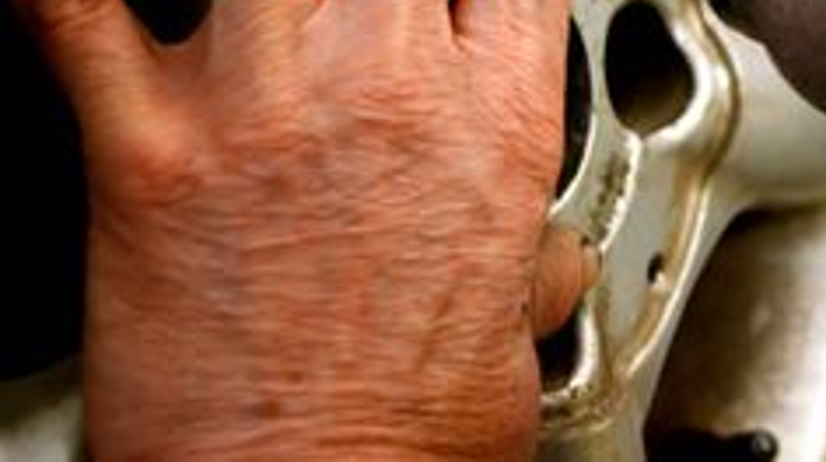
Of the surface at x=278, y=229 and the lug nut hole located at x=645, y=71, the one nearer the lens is the surface at x=278, y=229.
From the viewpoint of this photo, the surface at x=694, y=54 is 135 cm away.
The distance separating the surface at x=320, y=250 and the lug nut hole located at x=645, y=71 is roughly 22 cm.
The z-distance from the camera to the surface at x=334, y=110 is 115 cm.
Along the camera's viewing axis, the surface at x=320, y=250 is 115 cm out.
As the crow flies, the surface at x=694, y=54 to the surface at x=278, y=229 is 23 cm.
